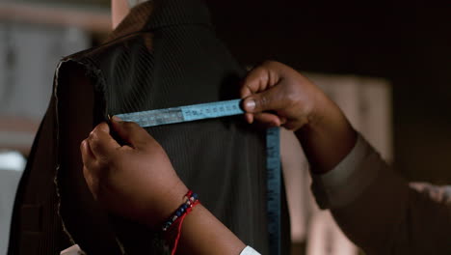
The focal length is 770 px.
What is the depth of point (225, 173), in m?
1.046
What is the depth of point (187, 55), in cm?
101.9
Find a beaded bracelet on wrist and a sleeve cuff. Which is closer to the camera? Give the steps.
Beaded bracelet on wrist: at (181, 210), depth ≈ 87.6 cm
Sleeve cuff: at (348, 177), depth ≈ 123.4 cm
Depths: 87.6 < 123.4
Closer to the camera: beaded bracelet on wrist
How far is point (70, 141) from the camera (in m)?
0.907
